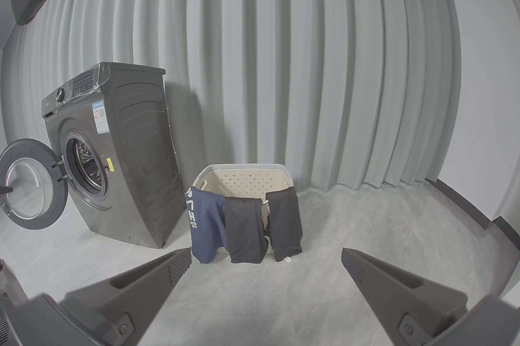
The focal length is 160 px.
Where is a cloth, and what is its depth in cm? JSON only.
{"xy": [246, 241], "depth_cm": 55.4}
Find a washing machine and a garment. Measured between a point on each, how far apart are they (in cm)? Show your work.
Washing machine: at (117, 171), depth ≈ 48.9 cm
Garment: at (283, 227), depth ≈ 56.9 cm
Gap across the image ≈ 66.4 cm
Depth gap = 56.9 - 48.9 = 8.0 cm
Distance = √(gap across the image² + depth gap²) = √(66.4² + 8.0²) = 66.9 cm
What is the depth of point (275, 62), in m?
0.79
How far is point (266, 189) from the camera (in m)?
0.83
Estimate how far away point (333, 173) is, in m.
1.14
